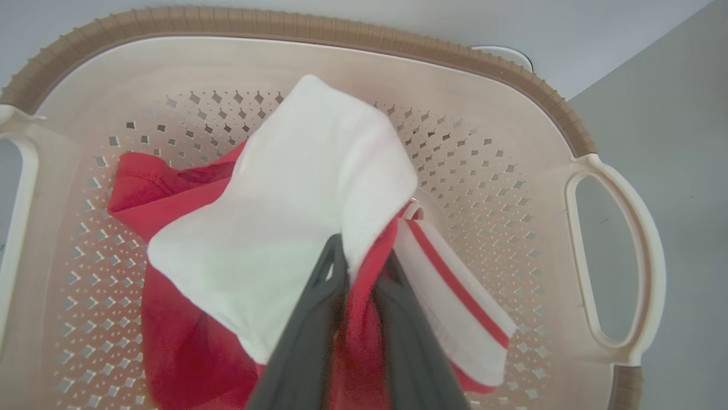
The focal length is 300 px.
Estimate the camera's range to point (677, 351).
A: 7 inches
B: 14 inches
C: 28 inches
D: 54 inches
B
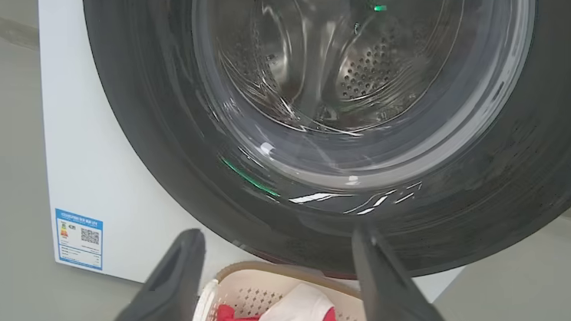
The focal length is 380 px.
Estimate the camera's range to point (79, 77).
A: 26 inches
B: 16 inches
B
